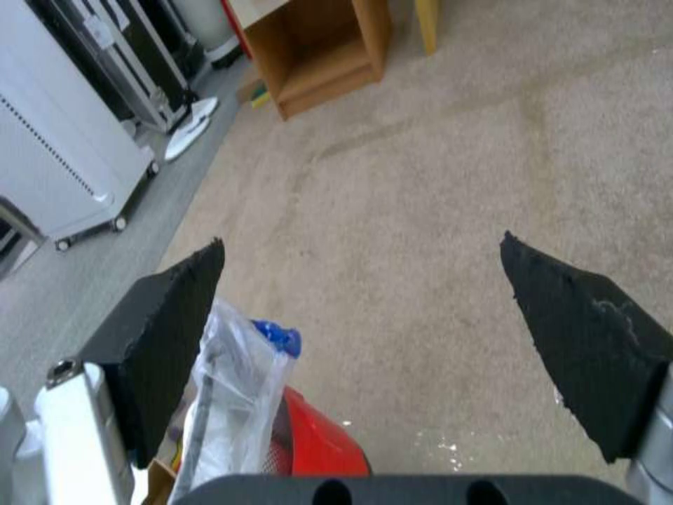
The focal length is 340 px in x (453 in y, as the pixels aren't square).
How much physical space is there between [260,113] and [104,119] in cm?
69.4

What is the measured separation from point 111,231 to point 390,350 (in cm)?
151.9

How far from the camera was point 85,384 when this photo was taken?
6.6 cm

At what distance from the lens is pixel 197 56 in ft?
7.541

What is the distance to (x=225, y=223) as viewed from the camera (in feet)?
3.641

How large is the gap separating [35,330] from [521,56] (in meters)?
1.895

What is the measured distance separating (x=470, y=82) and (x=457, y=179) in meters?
0.276

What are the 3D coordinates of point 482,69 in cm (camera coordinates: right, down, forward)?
(38.1, -36.1, 89.1)

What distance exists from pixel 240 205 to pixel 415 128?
58.2 centimetres

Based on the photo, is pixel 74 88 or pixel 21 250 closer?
pixel 74 88

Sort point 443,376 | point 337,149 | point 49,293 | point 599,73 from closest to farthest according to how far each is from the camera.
point 443,376
point 599,73
point 337,149
point 49,293

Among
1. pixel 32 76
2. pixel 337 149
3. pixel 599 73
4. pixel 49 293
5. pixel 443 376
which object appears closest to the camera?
pixel 443 376

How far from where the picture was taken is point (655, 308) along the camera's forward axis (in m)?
0.454

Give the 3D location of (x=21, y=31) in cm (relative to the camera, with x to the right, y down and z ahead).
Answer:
(-116.2, -61.5, 126.6)

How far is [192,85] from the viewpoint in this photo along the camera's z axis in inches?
87.74

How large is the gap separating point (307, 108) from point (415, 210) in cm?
66.1

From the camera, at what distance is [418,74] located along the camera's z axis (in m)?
1.023

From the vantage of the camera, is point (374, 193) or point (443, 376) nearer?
point (443, 376)

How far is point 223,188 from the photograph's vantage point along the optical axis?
1.247 meters

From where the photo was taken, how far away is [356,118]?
1.059 m

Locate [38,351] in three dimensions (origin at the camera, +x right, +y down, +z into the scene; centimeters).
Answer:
(-113.2, 27.8, 129.4)

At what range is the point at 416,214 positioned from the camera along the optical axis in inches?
29.13
